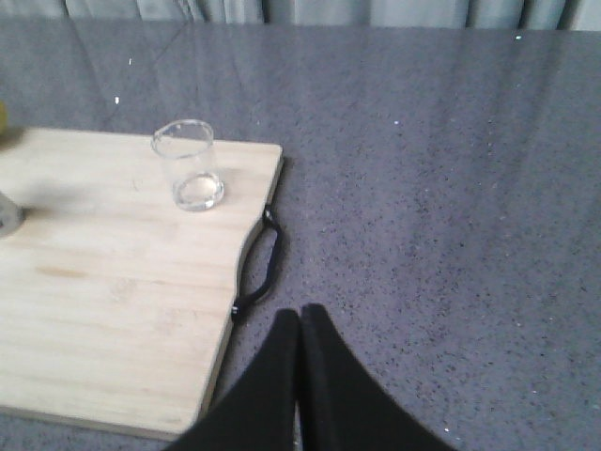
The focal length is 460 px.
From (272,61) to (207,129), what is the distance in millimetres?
283

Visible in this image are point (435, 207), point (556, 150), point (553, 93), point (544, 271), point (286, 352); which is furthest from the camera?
point (553, 93)

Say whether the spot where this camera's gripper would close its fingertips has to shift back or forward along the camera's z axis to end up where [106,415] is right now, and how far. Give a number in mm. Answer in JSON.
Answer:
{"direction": "forward", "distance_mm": 154}

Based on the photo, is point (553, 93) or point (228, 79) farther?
point (228, 79)

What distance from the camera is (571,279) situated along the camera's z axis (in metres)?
0.347

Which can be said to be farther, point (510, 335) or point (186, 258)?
point (186, 258)

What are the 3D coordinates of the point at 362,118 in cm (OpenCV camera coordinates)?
(6.6, -10.9, 51.9)

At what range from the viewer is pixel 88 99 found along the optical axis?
0.577 metres

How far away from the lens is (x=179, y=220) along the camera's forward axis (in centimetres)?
38.7

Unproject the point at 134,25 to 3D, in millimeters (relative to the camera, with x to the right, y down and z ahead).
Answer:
(-266, -298, 729)

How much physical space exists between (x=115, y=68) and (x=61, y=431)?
496 millimetres

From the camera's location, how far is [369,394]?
3.03 inches

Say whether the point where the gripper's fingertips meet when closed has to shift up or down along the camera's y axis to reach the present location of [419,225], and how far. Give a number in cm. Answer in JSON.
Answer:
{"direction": "up", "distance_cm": 2.4}

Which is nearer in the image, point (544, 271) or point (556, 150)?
point (544, 271)

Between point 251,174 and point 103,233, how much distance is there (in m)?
0.135

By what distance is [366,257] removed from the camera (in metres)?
0.371

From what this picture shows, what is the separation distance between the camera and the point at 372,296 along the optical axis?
34.4cm

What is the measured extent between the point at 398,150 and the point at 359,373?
0.410 metres

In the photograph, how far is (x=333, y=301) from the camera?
1.123 ft

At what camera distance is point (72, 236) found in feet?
1.245

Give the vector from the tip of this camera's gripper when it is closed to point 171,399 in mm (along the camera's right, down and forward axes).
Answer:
(-80, 78, 158)

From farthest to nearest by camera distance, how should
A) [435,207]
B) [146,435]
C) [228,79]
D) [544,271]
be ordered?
[228,79], [435,207], [544,271], [146,435]

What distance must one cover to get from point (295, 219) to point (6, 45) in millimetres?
592

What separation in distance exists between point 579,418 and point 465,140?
0.285 m

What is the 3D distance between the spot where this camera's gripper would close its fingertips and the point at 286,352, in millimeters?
28

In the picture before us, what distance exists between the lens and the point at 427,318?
1.077 ft

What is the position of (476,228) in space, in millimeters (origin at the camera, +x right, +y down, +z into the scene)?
(145, 11, 389)
